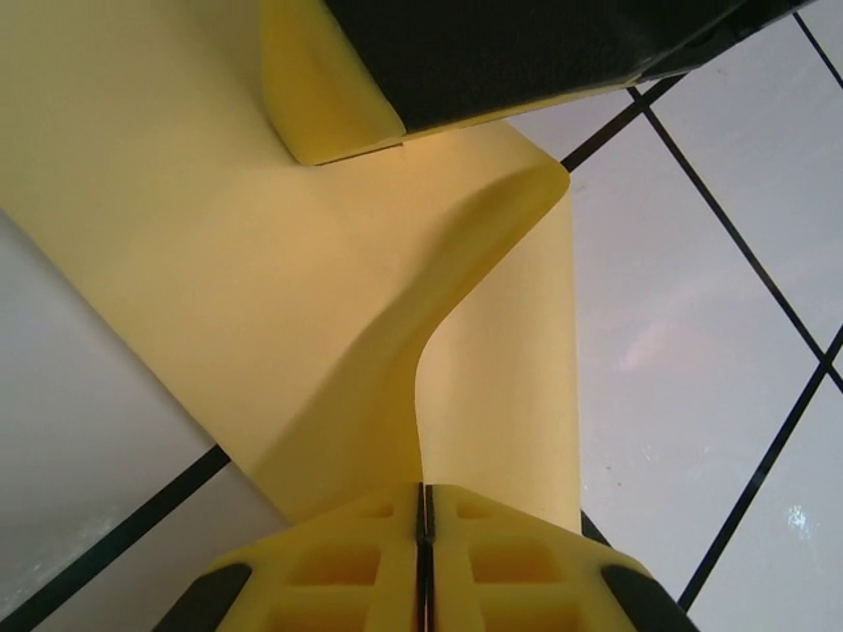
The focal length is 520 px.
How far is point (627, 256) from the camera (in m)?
0.14
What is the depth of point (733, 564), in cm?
13.4
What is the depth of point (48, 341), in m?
0.09
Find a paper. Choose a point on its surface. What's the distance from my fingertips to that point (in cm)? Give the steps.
Where the fingertips would meet: pixel (426, 508), depth ≈ 9.4 cm
Paper: pixel (282, 290), depth ≈ 10.3 cm
Forward = object depth − fingertip depth = 10.3 − 9.4 = 0.9 cm
Right of the fingertips ≈ -2.8 cm
Down from the fingertips ≈ -4.0 cm
Total distance = √(forward² + right² + down²) = √(0.9² + (-2.8)² + (-4.0)²) = 5.0 cm
